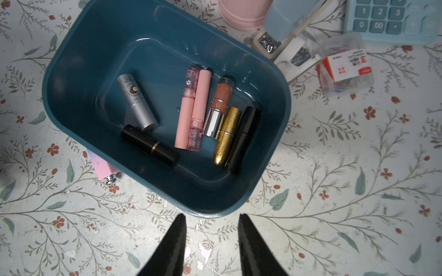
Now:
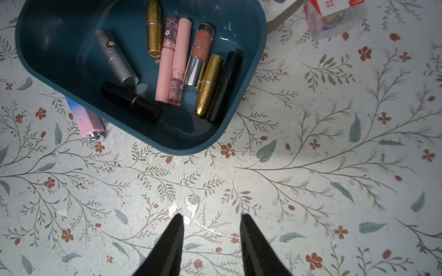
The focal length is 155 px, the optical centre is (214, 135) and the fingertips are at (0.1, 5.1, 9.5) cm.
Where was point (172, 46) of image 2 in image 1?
[192, 95]
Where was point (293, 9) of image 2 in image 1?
[308, 70]
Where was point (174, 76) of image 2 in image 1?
[194, 125]
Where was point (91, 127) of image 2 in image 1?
[108, 171]
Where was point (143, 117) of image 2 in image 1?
[161, 163]
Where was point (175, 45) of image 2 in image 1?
[195, 94]
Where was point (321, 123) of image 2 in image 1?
[330, 175]
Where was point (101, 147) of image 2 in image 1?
[115, 187]
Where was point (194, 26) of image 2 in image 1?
[214, 76]
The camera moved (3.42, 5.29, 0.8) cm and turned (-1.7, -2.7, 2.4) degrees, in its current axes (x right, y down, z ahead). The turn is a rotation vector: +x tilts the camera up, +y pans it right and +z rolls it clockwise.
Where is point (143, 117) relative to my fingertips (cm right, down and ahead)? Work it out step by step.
Match in image 1: (161, 163)
Lens distortion: small, but non-square pixels can throw off triangulation
Estimated depth: about 20.4 cm
Right of the camera: about -9.4 cm
Down from the camera: about -2.2 cm
From the fingertips = (right, down, depth) - fingertips = (-9.4, -2.2, 20.4) - (0.1, 5.1, 9.5) = (-9.5, -7.3, 10.9) cm
Between the fingers? no
